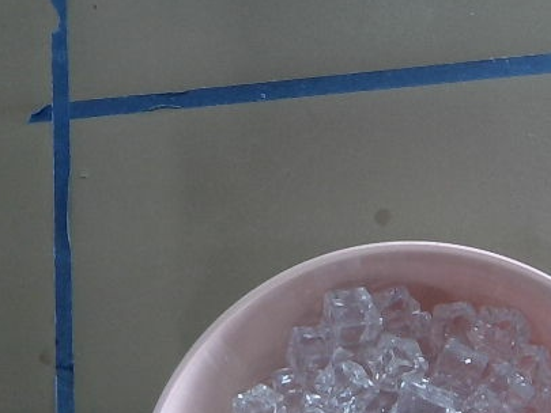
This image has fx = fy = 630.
**Is the spot at <485, 322> more remote from the camera than the spot at <216, 170>? (Y/N)**
N.

**Is the spot at <392, 303> more remote from the camera than the spot at <350, 141>? (Y/N)**
N.

**Need depth of the spot at <17, 402> from the camera. Use m.**
0.353 m.

**how far away is the spot at <89, 30> from the camera in this shot
Use m.**
0.365 m.

**Report the point-to-point distance between the spot at <216, 170> and the spot at <89, 30>. Use m.**
0.110 m.

**distance the spot at <350, 141> and the spot at <392, 303>
Use m.**
0.097 m.

**What's the depth of the spot at <309, 48> in this frame, in m?**
0.338 m.

